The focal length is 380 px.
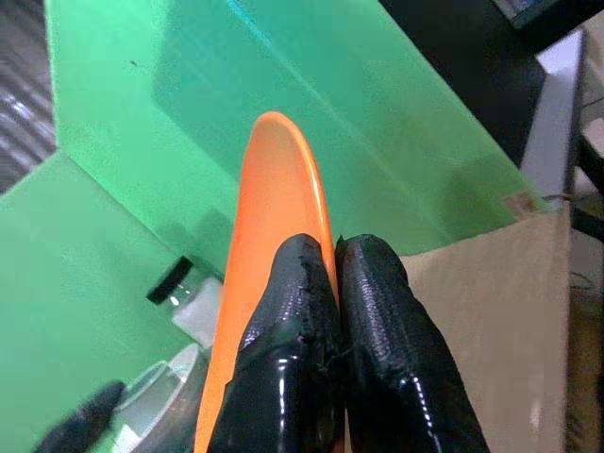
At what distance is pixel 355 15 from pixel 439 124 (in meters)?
0.092

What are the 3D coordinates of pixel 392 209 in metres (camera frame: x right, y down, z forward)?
(0.083, -0.013, 0.355)

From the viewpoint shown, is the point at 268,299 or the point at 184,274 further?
the point at 184,274

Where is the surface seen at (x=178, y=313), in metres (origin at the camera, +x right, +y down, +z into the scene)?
(-0.215, 0.157, 0.664)

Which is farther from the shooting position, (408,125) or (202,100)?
(202,100)

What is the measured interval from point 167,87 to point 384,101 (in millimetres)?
242

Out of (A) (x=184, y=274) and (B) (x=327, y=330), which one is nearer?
(B) (x=327, y=330)

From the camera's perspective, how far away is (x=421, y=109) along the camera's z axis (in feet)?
0.878

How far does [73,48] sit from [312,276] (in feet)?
1.674

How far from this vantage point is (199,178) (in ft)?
1.624

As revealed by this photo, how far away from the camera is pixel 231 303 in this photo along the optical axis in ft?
0.832

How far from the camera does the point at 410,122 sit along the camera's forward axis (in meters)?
0.280

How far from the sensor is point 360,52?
10.33 inches

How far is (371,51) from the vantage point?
258 mm

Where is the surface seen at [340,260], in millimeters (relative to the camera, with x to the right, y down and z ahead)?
(8, 8, 84)

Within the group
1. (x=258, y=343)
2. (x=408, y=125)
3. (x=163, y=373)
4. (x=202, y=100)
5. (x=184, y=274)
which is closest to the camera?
(x=258, y=343)

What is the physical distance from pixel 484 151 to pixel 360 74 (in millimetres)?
103

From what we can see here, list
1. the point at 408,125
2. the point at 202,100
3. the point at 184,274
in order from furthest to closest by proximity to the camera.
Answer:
the point at 184,274
the point at 202,100
the point at 408,125

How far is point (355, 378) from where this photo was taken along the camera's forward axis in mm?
62

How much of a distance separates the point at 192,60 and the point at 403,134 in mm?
207

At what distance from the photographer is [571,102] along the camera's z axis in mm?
421

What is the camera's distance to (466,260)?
330 millimetres
